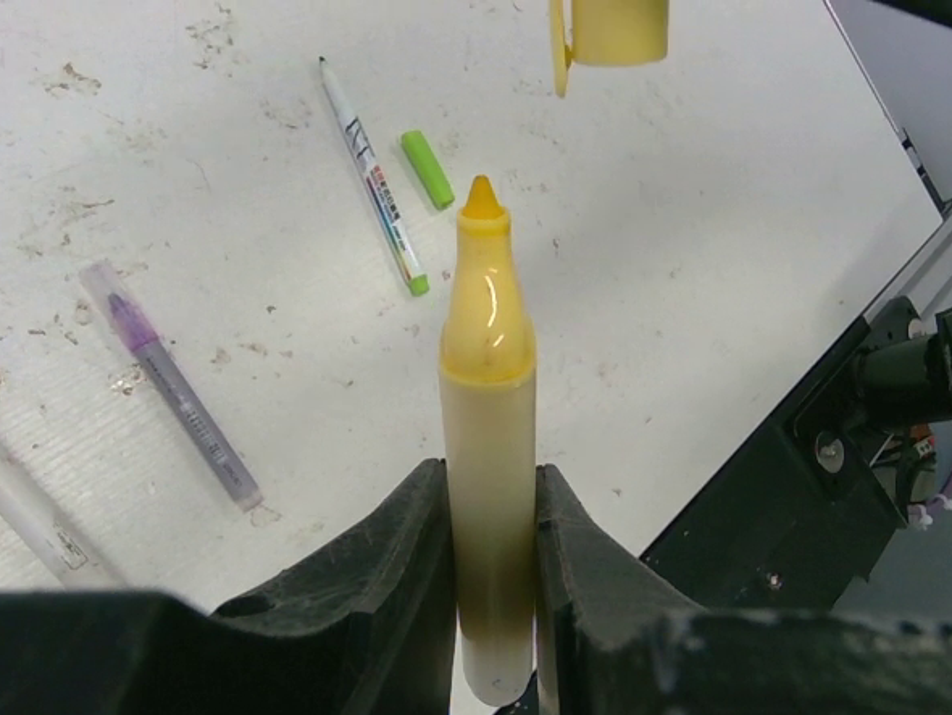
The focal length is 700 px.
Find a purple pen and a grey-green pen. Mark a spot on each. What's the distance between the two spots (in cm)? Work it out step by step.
Purple pen: pixel (167, 380), depth ≈ 29.3 cm
Grey-green pen: pixel (375, 179), depth ≈ 35.6 cm
Difference across the image ≈ 12.8 cm
Depth difference = 35.6 − 29.3 = 6.3 cm
Straight-line distance = √(difference across the image² + depth difference²) = √(12.8² + 6.3²) = 14.3 cm
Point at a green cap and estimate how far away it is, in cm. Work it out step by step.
Location: (426, 170)
Edges: (407, 131), (449, 207)
Size in the image = √((449 − 407)² + (207 − 131)²) = 87 px
Physical size ≈ 4.5 cm
Distance = focal length × physical size ÷ size in the image = 700 × 4.5 ÷ 87 = 36.2 cm
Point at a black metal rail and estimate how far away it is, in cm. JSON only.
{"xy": [805, 468], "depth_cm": 48.5}
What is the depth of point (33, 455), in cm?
27.1
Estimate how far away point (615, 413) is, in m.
0.41
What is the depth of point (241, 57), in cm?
34.2
